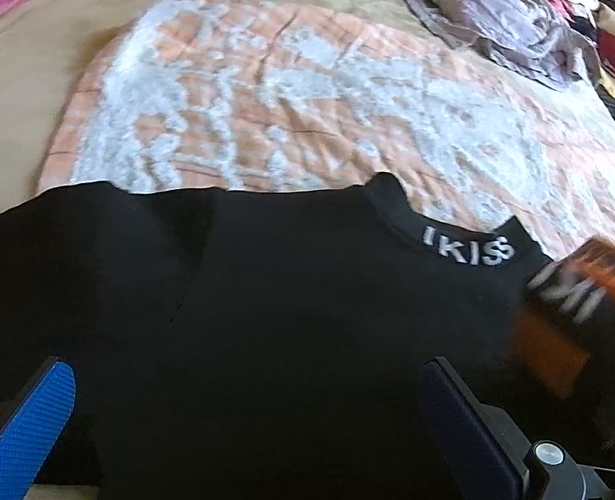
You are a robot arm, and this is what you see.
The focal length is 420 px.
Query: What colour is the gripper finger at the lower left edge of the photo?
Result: Blue
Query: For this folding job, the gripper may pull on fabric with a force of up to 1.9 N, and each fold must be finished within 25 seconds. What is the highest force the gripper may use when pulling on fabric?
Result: 1.9 N
Query: From where the camera is, is the spot at (x=37, y=100) the more distant one compared to the black sweater at (x=243, y=326)? Return a boolean.
Result: true
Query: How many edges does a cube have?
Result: 12 edges
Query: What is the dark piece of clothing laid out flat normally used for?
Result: It is worn on the upper body for cover and warmth.
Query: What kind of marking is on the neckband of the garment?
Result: White capital letters
Query: Taking the spot at (x=102, y=49) as the reference, how far behind it is the spot at (x=331, y=90) in depth?
Result: 67 millimetres
Query: Which is farther out, the spot at (x=330, y=218) or the spot at (x=186, y=72)?
Result: the spot at (x=186, y=72)
Query: how far between the spot at (x=280, y=294) and the black sweater at (x=243, y=326)
Result: 28 millimetres
